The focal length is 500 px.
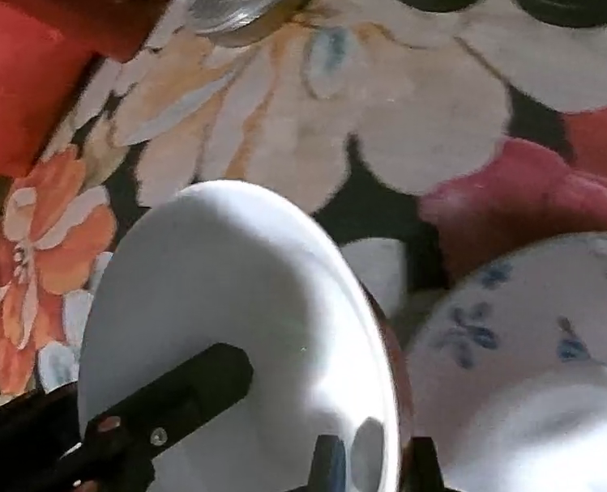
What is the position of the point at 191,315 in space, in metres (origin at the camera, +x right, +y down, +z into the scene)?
(-0.035, 0.021, 0.152)

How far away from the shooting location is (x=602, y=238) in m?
0.197

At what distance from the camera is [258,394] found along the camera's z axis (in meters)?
0.152

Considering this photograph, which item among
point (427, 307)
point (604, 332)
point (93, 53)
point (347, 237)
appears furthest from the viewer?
point (93, 53)

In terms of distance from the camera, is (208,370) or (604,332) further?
(604,332)

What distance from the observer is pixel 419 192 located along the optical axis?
1.040 ft

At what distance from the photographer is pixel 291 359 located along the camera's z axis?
145mm

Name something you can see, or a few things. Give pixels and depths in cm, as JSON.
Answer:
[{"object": "blue-patterned plate", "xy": [535, 322], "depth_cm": 22.7}, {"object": "white bowl", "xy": [583, 460], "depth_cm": 20.2}]

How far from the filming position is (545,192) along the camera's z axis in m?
0.274

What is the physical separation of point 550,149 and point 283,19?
0.264 metres

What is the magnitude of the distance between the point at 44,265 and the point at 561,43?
573 mm

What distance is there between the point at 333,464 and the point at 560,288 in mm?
170

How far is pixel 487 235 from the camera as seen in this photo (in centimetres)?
28.7

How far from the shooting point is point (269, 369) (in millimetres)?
149

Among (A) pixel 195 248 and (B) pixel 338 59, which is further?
(B) pixel 338 59

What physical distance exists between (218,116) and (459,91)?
0.214 m

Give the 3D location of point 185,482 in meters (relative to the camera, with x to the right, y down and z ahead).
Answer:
(-0.041, 0.075, 0.146)

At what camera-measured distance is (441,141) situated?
31.8 cm
